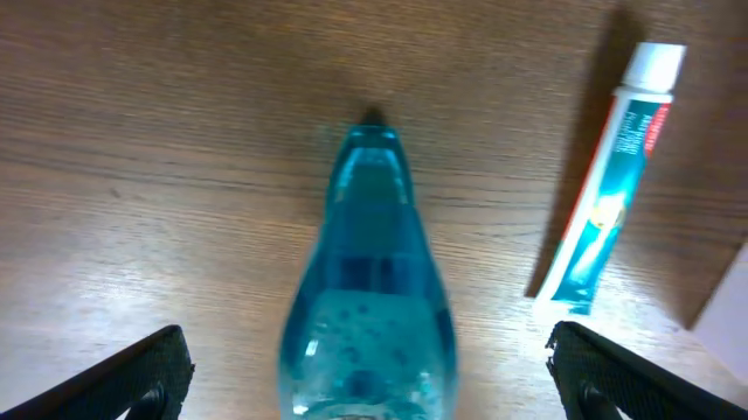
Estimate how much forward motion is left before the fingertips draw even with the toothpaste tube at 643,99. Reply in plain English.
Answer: Only counting the approach direction, the toothpaste tube at 643,99 is forward of the fingertip plane by 94 mm.
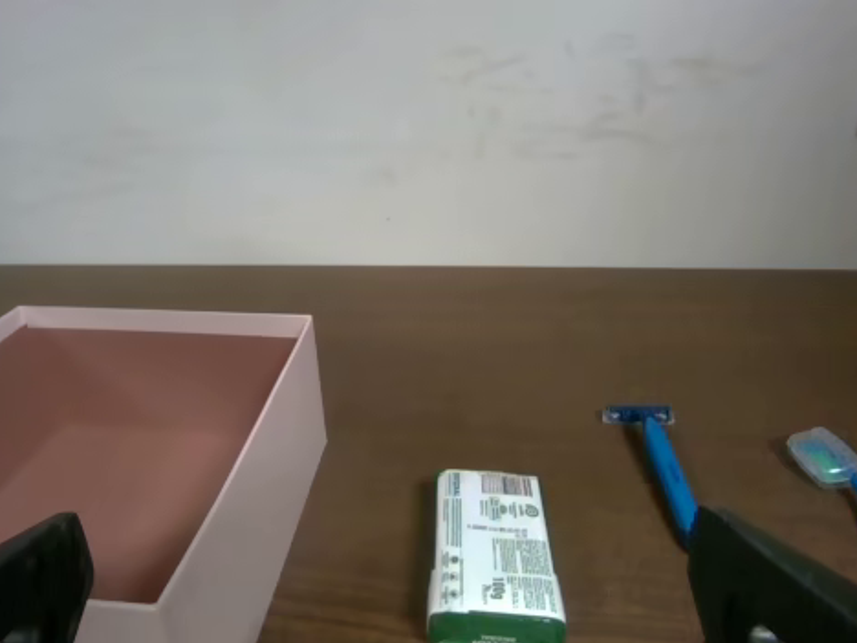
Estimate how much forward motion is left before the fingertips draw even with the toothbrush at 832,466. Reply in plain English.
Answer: Only counting the approach direction, the toothbrush at 832,466 is forward of the fingertip plane by 193 mm.
